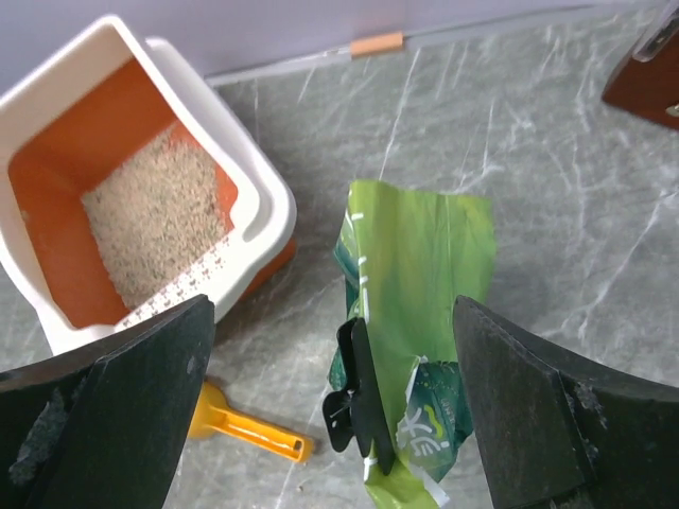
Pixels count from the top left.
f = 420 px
From where the picture was taken, the surface at (526, 276) is about 16.7 inches away.
The surface at (17, 279) sits 15.7 inches from the camera.
Seen from the camera, the surface at (236, 106) lies further off than the surface at (361, 370) by about 14.6 inches.
